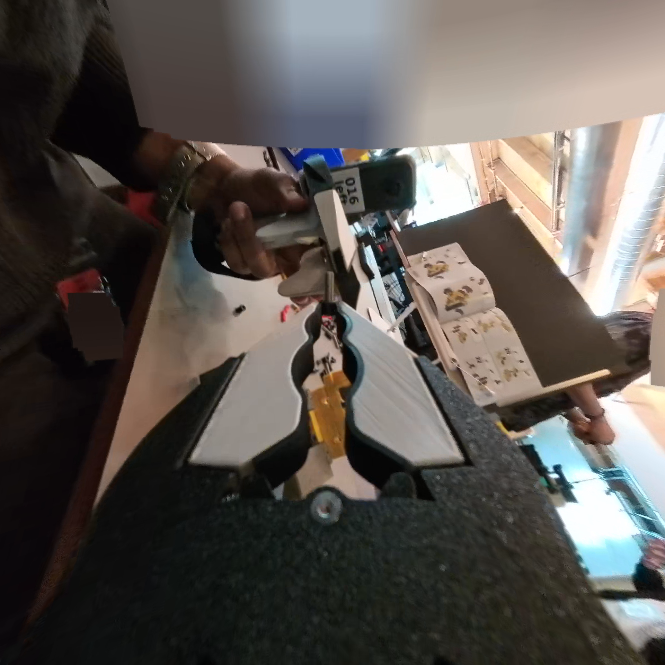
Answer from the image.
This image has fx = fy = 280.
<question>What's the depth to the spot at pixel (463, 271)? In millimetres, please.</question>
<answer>612</answer>
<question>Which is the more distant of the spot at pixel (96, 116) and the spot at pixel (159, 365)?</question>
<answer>spot at pixel (96, 116)</answer>
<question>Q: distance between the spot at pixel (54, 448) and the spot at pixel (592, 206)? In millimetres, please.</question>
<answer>4586</answer>
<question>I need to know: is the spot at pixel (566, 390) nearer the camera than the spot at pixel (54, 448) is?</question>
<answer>No</answer>
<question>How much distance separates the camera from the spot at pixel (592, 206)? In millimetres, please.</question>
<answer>3166</answer>
